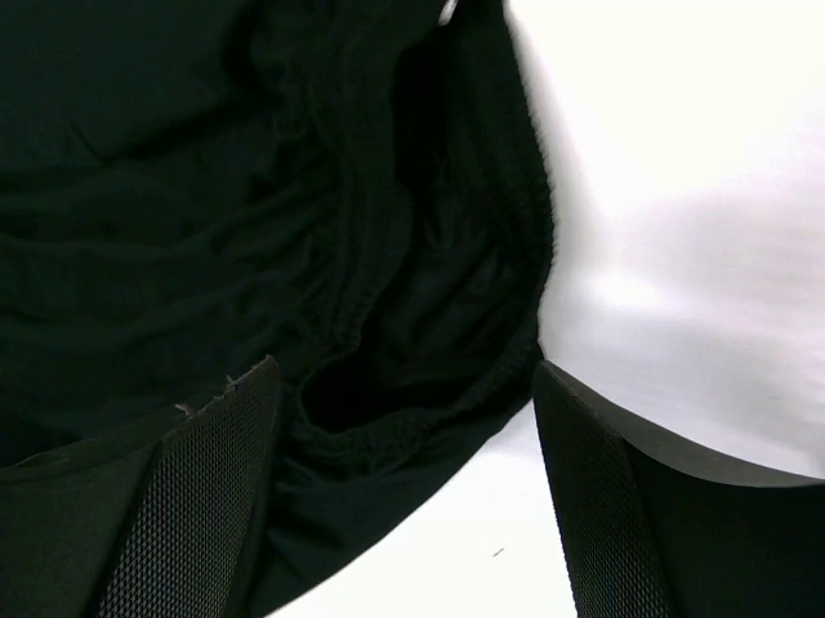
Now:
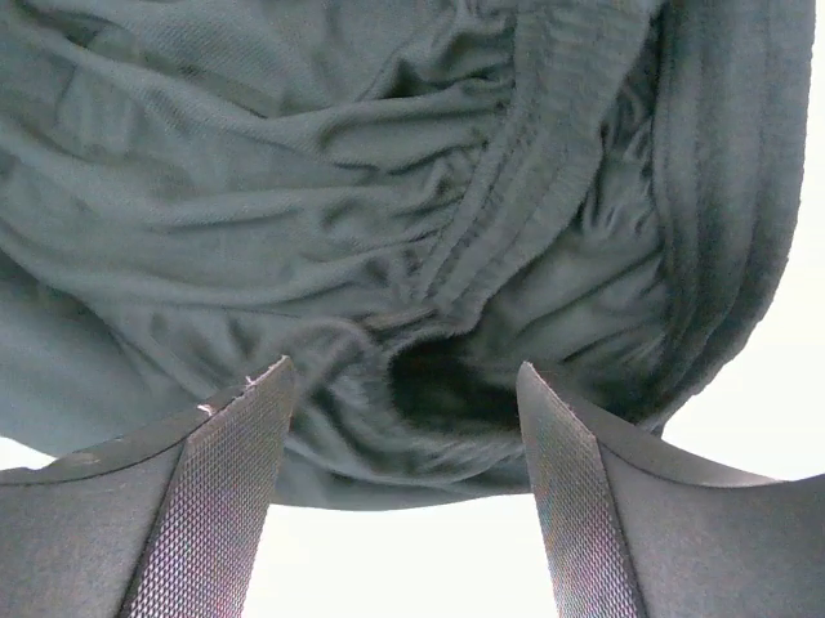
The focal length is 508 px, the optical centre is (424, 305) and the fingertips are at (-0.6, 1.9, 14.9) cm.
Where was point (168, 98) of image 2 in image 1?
[94, 253]
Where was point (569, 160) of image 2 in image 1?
[392, 205]
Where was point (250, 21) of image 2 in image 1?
[140, 181]
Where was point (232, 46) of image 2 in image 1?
[132, 203]
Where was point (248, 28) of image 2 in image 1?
[139, 187]
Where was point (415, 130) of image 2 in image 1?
[281, 218]
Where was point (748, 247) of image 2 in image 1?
[536, 223]
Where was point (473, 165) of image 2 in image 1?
[333, 229]
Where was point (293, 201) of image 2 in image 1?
[211, 299]
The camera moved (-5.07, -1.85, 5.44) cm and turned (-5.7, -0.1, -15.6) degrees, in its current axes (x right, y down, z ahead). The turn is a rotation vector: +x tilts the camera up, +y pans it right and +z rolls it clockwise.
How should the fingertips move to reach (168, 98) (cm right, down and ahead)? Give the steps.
In image 1: (94, 253)
Lens distortion: small
Without the rotation = (94, 253) rotated by (5.7, 0.1, 15.6) degrees = (121, 112)
Shift in x = 121 - 168 = -47 px
Pixels from centre = 121 - 424 = -303 px
Depth = (focal length * move right - pixels from centre * move ahead) / shift = (508 * (-5.07) - (-303) * 5.44) / (-47) = (-2575.56 - (-1648.32)) / (-47) = -927.24 / (-47) = 19.7 cm
Right of the camera: about -10.0 cm
Down from the camera: about -8.2 cm
From the fingertips = (right, down, depth) - fingertips = (-10.0, -8.2, 19.7) - (-0.6, 1.9, 14.9) = (-9.4, -10.1, 4.8) cm
Between the fingers? no
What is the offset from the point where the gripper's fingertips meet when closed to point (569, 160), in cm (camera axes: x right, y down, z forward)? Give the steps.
In image 1: (392, 205)
Lens distortion: small
Without the rotation = (392, 205) rotated by (5.7, 0.1, 15.6) degrees = (428, 147)
Shift in x = 428 - 569 = -141 px
Pixels from centre = 428 - 424 = 4 px
Depth = (focal length * move right - pixels from centre * move ahead) / shift = (508 * (-5.07) - 4 * 5.44) / (-141) = (-2575.56 - 21.76) / (-141) = -2597.32 / (-141) = 18.4 cm
Right of the camera = (x - centre x) * depth / focal length = (569 - 424) * 18.4 / 508 = 5.3 cm
Down from the camera = (y - centre y) * depth / focal length = (160 - 305) * 18.4 / 508 = -5.3 cm
From the fingertips = (right, down, depth) - fingertips = (5.3, -5.3, 18.4) - (-0.6, 1.9, 14.9) = (5.9, -7.2, 3.5) cm
Between the fingers? no
